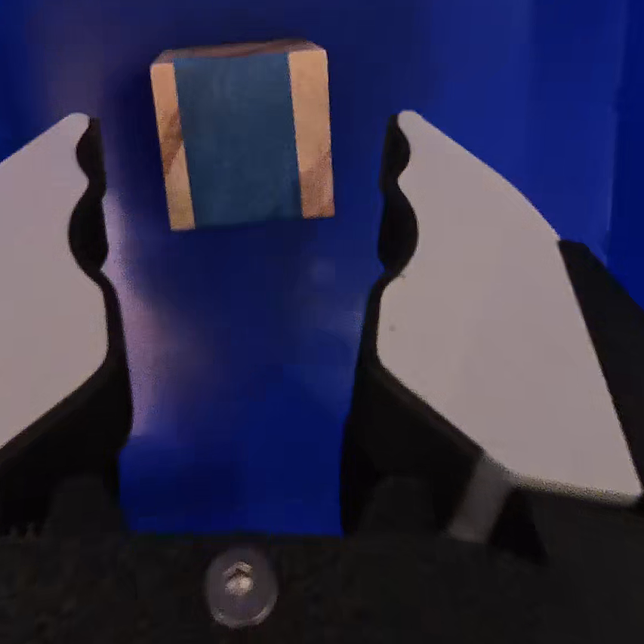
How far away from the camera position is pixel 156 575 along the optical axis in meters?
0.056

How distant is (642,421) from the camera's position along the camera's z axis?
0.075 metres

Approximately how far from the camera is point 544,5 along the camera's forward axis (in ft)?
0.538

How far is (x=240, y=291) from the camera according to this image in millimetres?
192

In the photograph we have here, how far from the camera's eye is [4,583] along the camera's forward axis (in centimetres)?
5.4

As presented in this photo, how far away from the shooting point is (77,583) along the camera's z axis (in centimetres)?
5.4

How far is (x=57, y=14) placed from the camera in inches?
5.51

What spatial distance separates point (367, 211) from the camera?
7.34 inches

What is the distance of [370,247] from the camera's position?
7.60 inches
